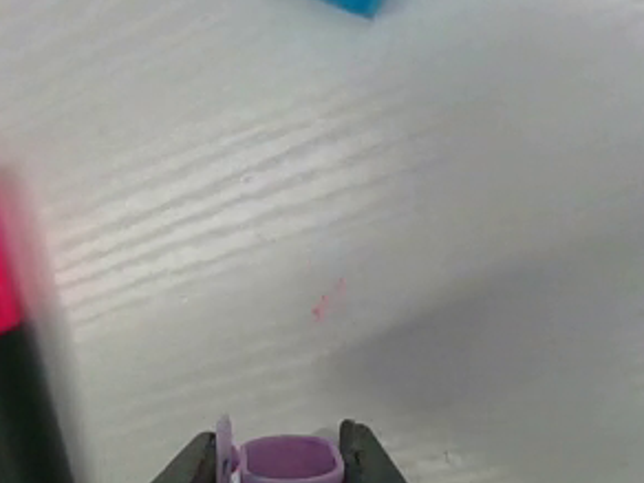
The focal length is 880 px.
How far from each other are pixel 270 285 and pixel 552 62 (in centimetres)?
6.6

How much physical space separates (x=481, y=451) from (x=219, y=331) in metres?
0.058

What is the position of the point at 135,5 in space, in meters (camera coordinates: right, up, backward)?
(-0.036, 0.045, -0.171)

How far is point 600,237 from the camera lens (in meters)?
0.156

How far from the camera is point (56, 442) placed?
189 millimetres

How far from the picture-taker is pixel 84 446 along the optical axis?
0.625 feet

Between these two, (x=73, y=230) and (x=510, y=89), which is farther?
(x=73, y=230)

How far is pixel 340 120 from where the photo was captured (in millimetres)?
165

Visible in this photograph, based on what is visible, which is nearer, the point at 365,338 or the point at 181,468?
the point at 181,468

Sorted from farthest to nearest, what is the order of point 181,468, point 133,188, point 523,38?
point 133,188 > point 523,38 > point 181,468

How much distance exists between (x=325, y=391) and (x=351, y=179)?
0.140ft

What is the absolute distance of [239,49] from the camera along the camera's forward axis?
0.167 m

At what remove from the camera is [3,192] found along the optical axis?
0.185m

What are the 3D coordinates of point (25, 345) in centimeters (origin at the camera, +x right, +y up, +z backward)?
(-6.3, -2.2, -18.4)

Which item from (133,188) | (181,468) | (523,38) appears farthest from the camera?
(133,188)

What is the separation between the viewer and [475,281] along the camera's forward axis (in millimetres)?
163

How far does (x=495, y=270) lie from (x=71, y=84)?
0.298ft

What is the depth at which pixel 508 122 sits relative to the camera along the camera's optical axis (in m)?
0.157

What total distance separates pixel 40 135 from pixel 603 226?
11.2cm

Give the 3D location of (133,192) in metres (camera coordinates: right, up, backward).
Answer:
(-0.038, 0.010, -0.177)

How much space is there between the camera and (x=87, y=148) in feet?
0.586

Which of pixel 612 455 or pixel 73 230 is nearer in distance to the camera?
pixel 612 455

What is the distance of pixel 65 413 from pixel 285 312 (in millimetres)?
58
